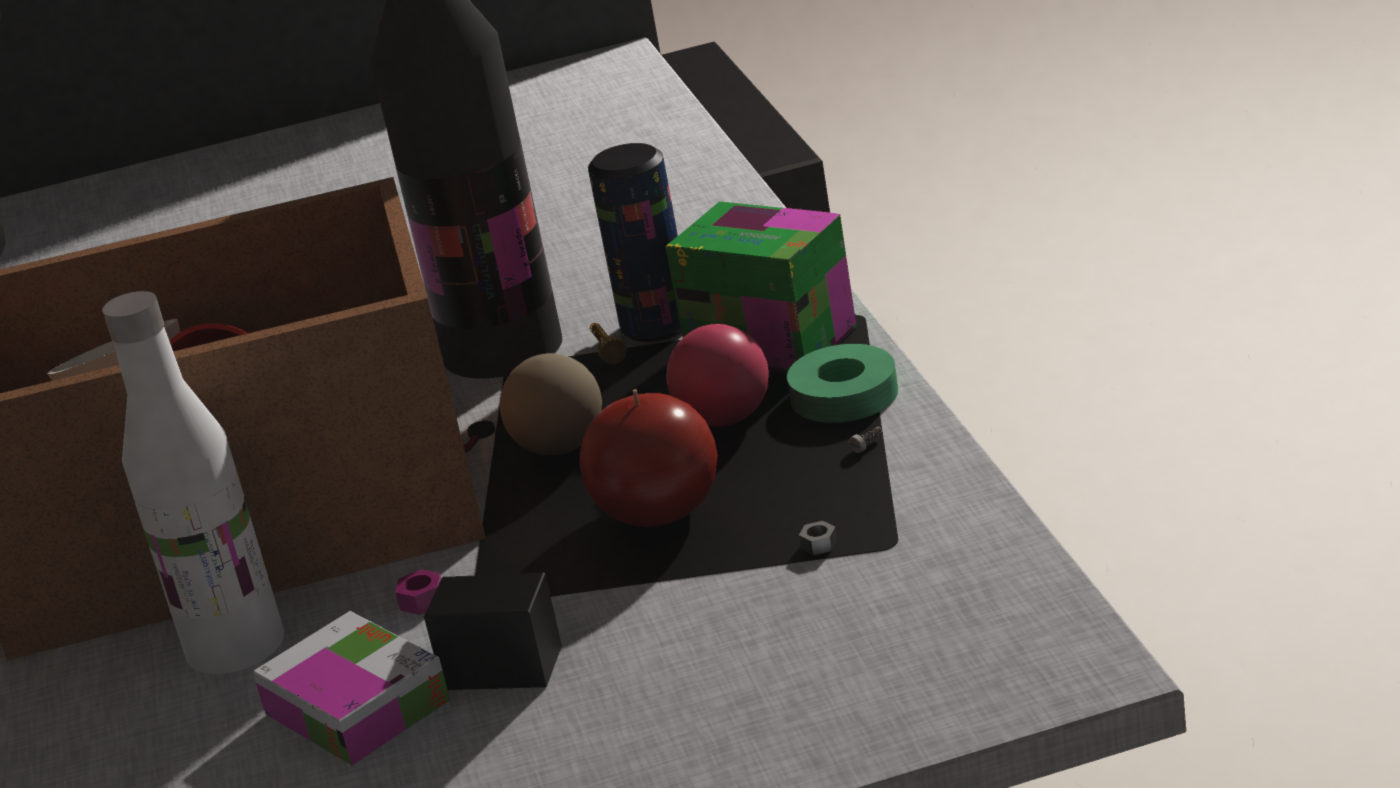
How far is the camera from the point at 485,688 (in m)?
1.330

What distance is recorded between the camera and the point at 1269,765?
7.938 ft

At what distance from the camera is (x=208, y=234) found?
1.545m

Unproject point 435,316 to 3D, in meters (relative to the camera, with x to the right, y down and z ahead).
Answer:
(-0.187, -0.055, 1.663)

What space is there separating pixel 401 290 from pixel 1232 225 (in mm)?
2160

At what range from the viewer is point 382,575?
1.456m

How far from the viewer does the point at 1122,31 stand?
13.933 ft

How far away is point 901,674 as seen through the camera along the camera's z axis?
4.199ft

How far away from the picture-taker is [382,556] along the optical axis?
4.798ft

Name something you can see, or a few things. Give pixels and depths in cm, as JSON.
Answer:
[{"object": "bolt", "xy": [608, 345], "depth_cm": 164.3}, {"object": "bottle", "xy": [190, 501], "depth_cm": 133.3}]

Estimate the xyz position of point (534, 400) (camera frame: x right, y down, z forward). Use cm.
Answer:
(-10.6, 0.4, 151.0)

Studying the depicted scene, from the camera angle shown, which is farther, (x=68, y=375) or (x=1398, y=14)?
(x=1398, y=14)

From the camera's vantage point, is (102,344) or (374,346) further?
(102,344)

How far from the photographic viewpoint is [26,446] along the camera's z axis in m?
1.379

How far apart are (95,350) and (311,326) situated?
23.4 cm

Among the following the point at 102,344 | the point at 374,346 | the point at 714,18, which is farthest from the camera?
the point at 714,18

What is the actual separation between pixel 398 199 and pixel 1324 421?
69.36 inches

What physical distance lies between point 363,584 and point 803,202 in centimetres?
143.7
